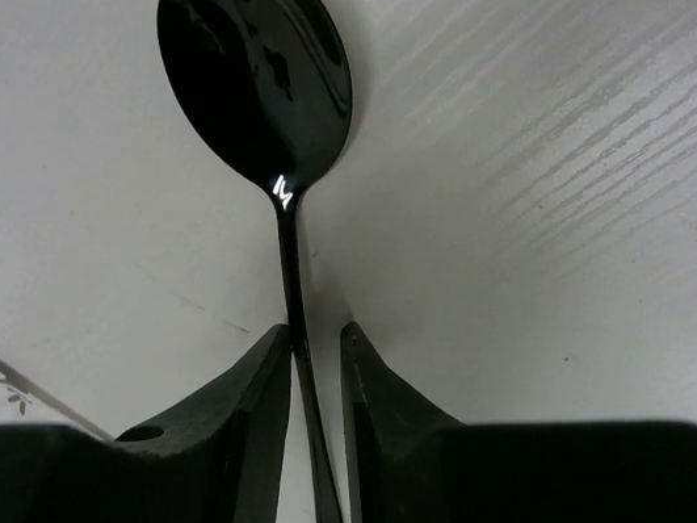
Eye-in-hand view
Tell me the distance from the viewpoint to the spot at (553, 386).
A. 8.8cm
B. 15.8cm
B
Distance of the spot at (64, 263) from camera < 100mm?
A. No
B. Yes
A
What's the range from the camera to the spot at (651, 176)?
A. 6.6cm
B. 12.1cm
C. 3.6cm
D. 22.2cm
B
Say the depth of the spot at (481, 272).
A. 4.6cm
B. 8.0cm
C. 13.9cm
C
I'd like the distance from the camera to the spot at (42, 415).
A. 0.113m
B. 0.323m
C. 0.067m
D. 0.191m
D
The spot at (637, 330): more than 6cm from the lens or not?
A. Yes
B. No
A
